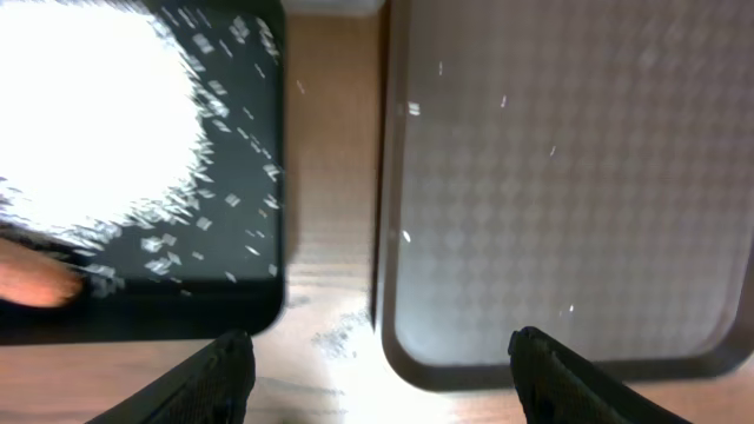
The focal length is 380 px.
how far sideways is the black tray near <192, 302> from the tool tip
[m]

Roughly 0.117 metres to the left.

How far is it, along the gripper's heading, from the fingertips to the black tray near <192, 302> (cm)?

Roughly 11.9 centimetres.

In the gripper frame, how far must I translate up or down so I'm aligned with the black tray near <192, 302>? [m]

You'd move 0.083 metres down.

